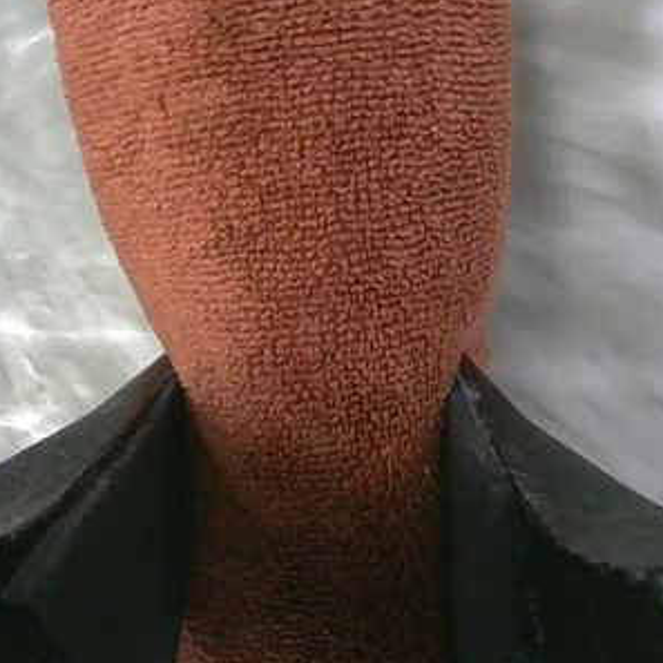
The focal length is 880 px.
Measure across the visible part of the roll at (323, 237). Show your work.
Physical span ≈ 5.3 cm
Endpoints: (124, 266), (504, 211)
Span in the image = √((504 − 124)² + (266 − 211)²) = 384 px
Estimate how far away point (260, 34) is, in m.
0.106
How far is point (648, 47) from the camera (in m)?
0.155
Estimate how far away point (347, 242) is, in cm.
11.1
